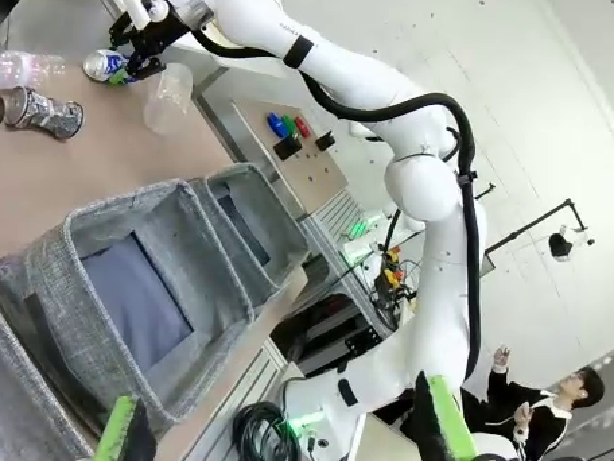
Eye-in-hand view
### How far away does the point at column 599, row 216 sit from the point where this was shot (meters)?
About 3.226 m from the camera.

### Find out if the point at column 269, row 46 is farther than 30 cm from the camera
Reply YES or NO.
YES

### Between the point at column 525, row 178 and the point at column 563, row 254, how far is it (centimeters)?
About 128.5 cm.

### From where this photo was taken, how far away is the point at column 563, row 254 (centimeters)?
212.9 cm from the camera.

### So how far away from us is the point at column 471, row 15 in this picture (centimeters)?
Close to 303.3 cm.

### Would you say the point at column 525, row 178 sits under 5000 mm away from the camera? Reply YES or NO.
YES

